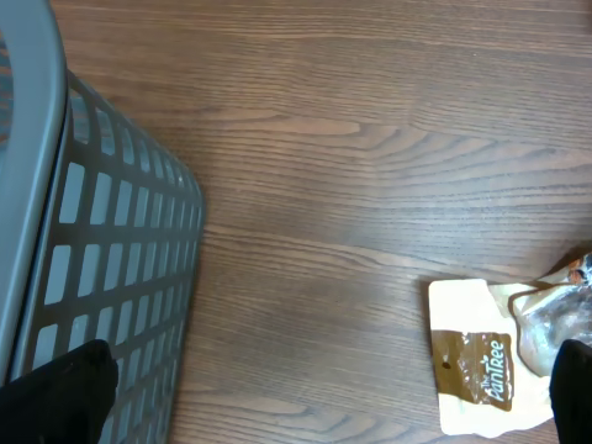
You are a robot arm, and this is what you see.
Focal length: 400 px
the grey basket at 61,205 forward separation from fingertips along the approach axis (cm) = 8.2
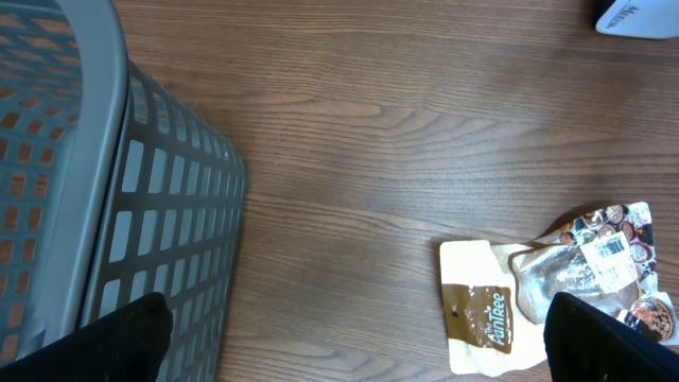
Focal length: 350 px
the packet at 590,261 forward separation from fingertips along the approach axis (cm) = 20.0
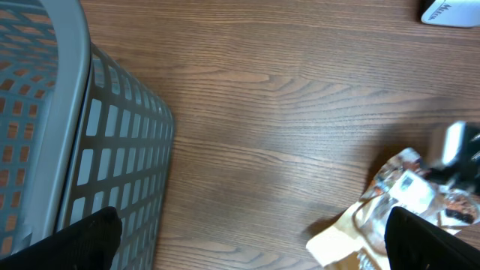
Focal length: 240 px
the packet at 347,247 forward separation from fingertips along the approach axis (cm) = 18.2
